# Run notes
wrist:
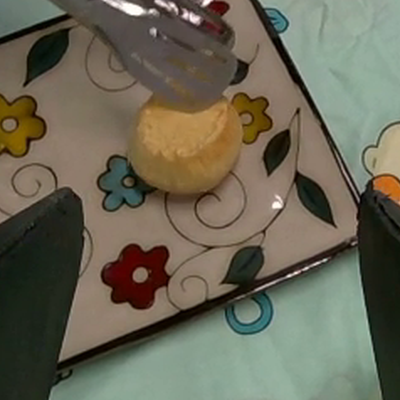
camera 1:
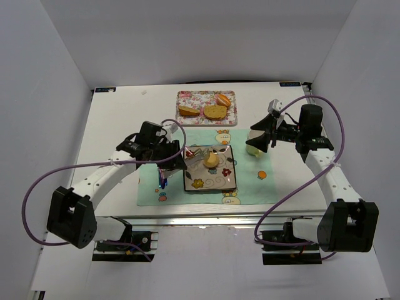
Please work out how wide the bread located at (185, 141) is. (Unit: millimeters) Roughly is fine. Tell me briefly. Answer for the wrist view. Measured across, the bread located at (185, 141) comes to 61 millimeters.
